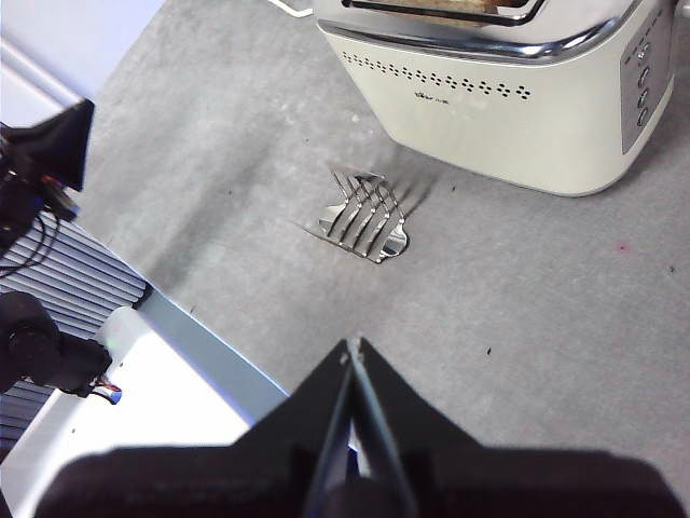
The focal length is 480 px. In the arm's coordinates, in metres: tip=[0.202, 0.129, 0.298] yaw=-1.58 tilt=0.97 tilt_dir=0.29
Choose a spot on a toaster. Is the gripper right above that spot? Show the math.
Toaster: pixel (537, 94)
Going straight down, the gripper lands at: (510, 487)
Error right in the image ≈ 0.069 m
Error up in the image ≈ 0.206 m
Image right, in the arm's axes = (cos(yaw), sin(yaw)) = (cos(-1.58), sin(-1.58)) = (-0.009, -1.000)
Image up, in the arm's axes = (-sin(yaw), cos(yaw)) = (1.000, -0.009)
Move = error right * image right + error up * image up = 0.069 * (-0.009, -1.000) + 0.206 * (1.000, -0.009) = (0.205, -0.071) m
New position = tip + move = (0.202, 0.129) + (0.205, -0.071) = (0.407, 0.058) m
Distance to move = sqrt(0.205^2 + (-0.071)^2) = 0.217 m
Lined up (within 0.02 m)? 0.217 >= 0.02, so no
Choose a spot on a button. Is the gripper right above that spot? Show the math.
Button: pixel (643, 54)
Going straight down, the gripper lands at: (510, 487)
Error right in the image ≈ 0.134 m
Error up in the image ≈ 0.225 m
Image right, in the arm's axes = (cos(yaw), sin(yaw)) = (cos(-1.58), sin(-1.58)) = (-0.009, -1.000)
Image up, in the arm's axes = (-sin(yaw), cos(yaw)) = (1.000, -0.009)
Move = error right * image right + error up * image up = 0.134 * (-0.009, -1.000) + 0.225 * (1.000, -0.009) = (0.224, -0.136) m
New position = tip + move = (0.202, 0.129) + (0.224, -0.136) = (0.426, -0.007) m
Distance to move = sqrt(0.224^2 + (-0.136)^2) = 0.262 m
Lined up (within 0.02 m)? 0.262 >= 0.02, so no
